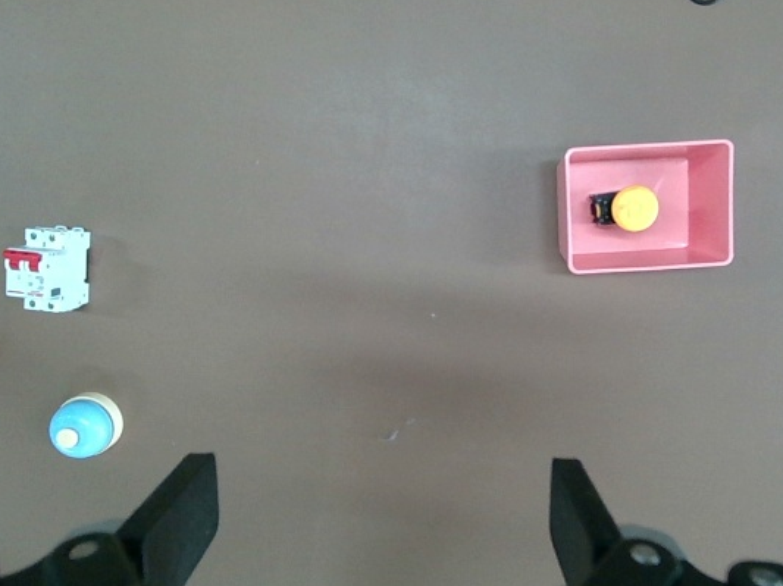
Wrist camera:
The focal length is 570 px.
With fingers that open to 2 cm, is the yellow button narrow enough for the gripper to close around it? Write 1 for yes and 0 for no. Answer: 0
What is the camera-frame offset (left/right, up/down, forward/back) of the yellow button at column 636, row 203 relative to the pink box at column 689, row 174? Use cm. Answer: 8.1 cm to the left / 3.7 cm down / 7.8 cm back
